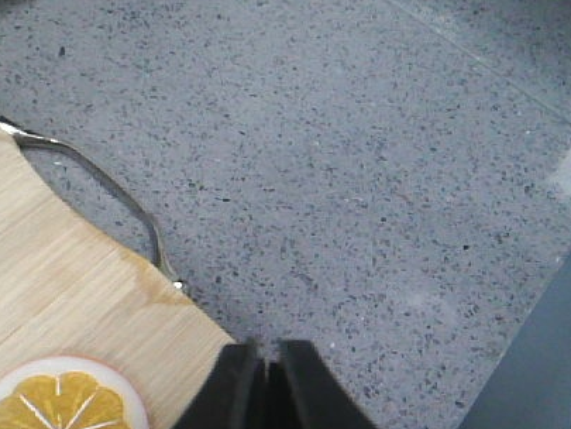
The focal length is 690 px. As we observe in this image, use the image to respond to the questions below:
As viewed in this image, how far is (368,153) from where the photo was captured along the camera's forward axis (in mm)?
335

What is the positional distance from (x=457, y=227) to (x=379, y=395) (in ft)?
0.30

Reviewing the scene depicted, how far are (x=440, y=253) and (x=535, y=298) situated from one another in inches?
1.80

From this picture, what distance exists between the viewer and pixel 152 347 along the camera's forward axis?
252 millimetres

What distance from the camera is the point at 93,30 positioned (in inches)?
13.42

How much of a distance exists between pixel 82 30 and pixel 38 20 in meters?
0.02

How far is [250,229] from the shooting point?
302 millimetres

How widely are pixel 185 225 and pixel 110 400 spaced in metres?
0.09

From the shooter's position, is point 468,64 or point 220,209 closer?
point 220,209

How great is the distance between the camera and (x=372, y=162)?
0.33 m

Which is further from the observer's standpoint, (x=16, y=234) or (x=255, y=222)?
(x=255, y=222)

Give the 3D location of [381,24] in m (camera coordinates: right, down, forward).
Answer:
(0.052, -0.102, 0.378)

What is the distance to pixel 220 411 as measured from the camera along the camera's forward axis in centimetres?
9.4

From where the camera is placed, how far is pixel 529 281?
316mm

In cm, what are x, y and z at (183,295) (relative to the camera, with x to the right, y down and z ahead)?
(-3.9, 3.1, 26.5)

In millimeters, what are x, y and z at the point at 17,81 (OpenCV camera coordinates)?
(-123, -61, 318)

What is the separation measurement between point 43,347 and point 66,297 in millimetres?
21

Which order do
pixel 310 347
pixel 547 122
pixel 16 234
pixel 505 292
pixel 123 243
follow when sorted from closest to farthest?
pixel 310 347, pixel 16 234, pixel 123 243, pixel 505 292, pixel 547 122

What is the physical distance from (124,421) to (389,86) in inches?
8.40

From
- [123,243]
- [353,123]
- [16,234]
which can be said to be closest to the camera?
[16,234]

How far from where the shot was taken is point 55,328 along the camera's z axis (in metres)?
0.25

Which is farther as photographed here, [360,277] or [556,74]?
[556,74]

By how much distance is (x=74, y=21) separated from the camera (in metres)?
0.34
